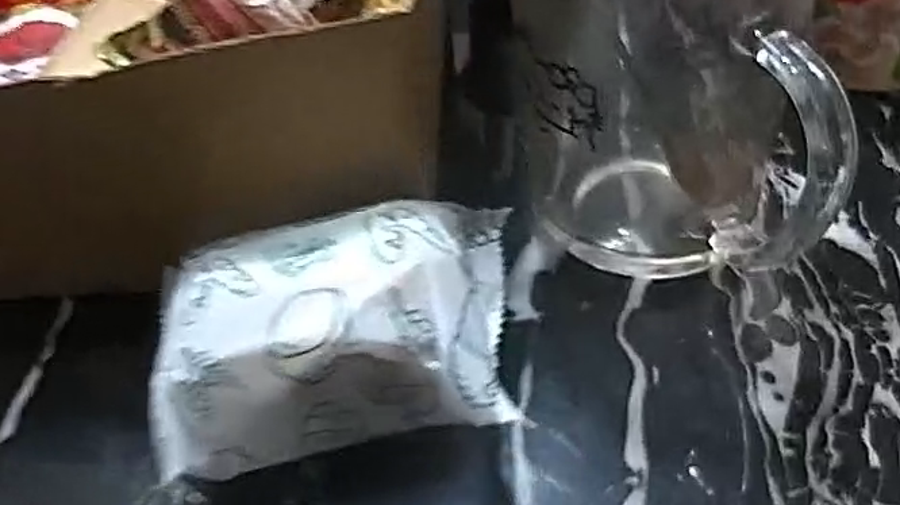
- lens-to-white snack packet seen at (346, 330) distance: 178mm
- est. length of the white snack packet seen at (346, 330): 85mm
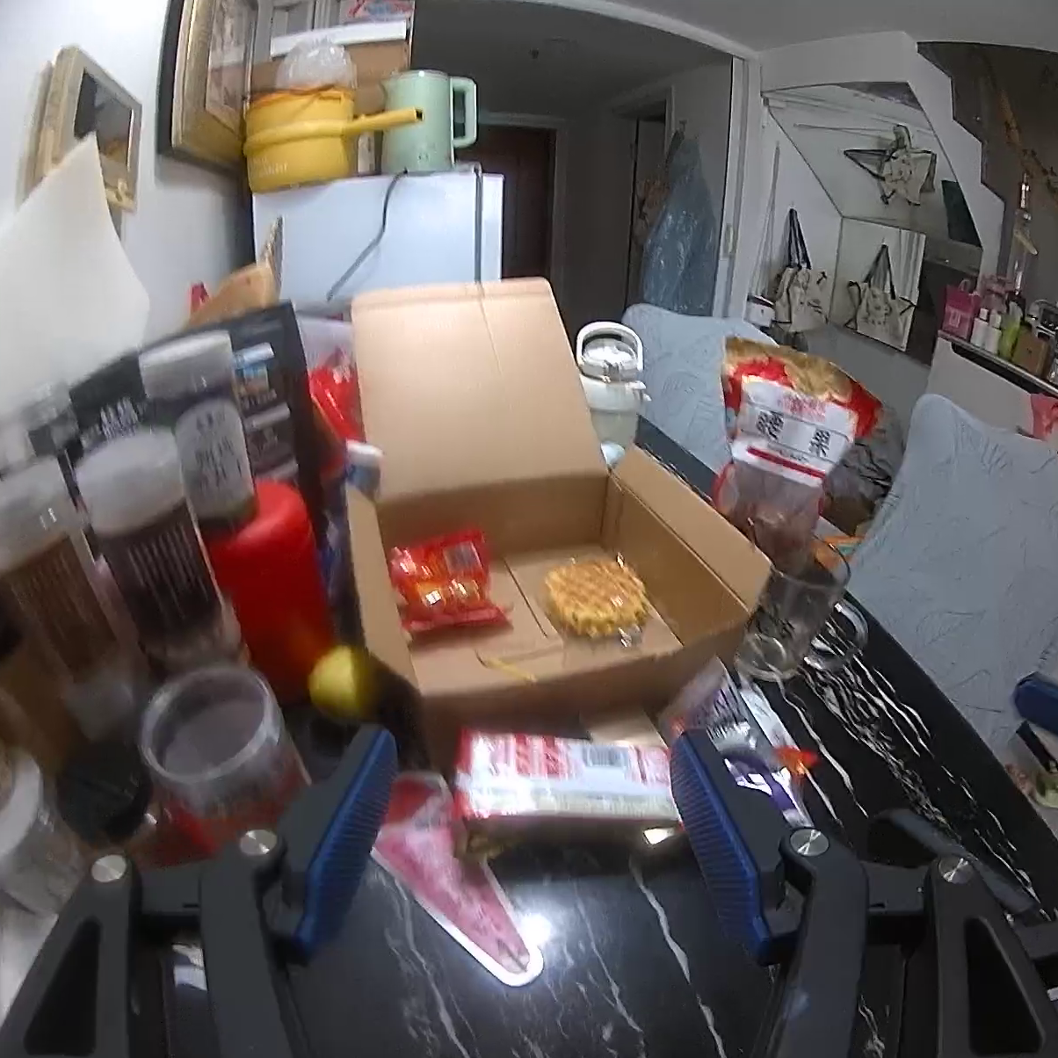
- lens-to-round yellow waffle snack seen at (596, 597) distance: 460mm
